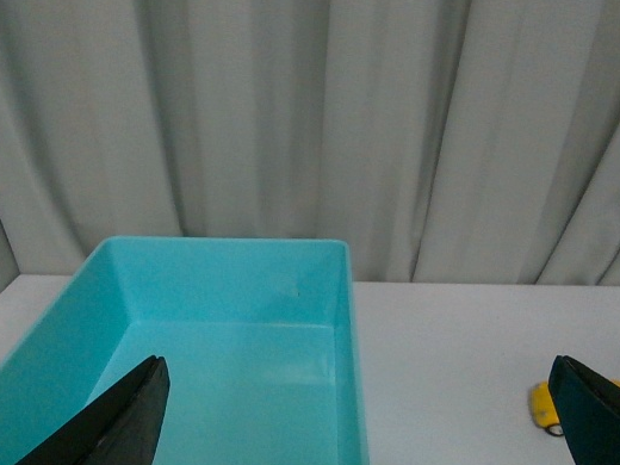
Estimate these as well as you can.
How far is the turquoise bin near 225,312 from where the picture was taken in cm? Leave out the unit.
49.5
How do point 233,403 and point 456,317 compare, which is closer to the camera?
point 233,403
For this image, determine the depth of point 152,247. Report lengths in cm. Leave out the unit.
46.3
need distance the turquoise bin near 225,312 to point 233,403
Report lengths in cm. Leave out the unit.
11.3
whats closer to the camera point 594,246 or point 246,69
point 246,69
